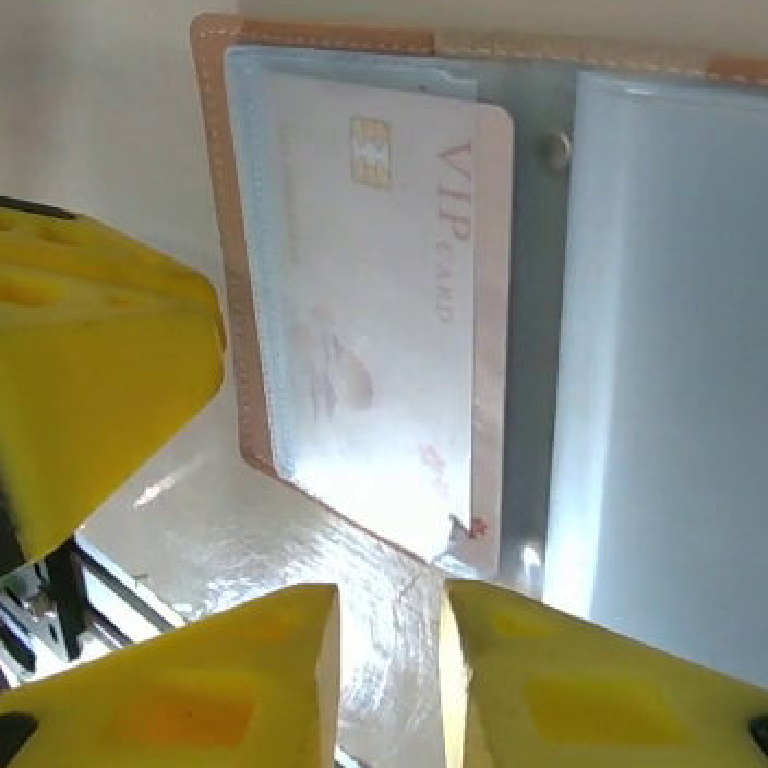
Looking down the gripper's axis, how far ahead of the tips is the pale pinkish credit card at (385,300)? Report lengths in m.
Around 0.064 m
